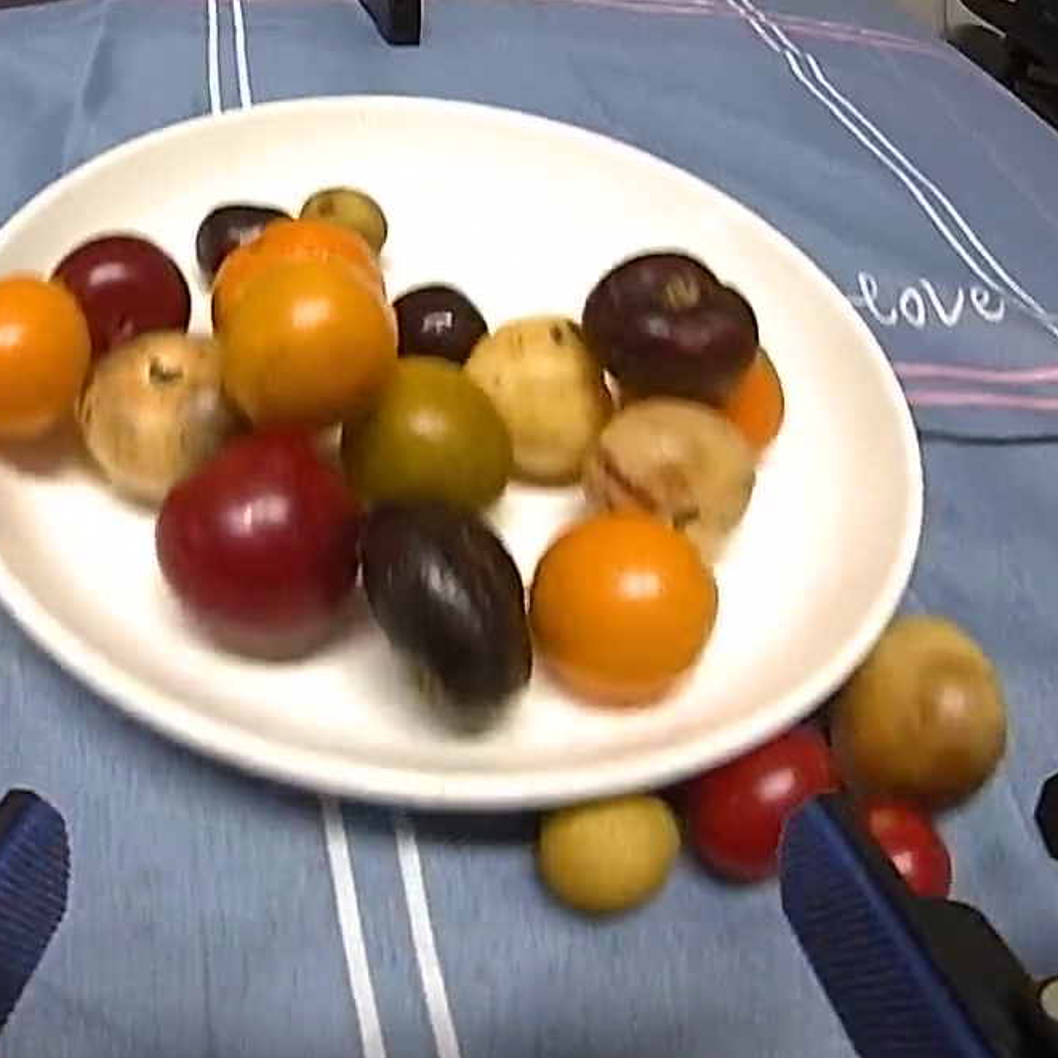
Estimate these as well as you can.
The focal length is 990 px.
Question: Which object lies further away from the lens, the maroon fruit @ (255, 543) or the white plate?
1) the white plate 2) the maroon fruit
Answer: 1

Question: What's the maroon fruit @ (255, 543)'s width?
1) 4 centimetres 2) 2 centimetres
Answer: 1

Question: What's the orange fruit @ (620, 607)'s width? A rough figure will do.
Answer: 4 centimetres

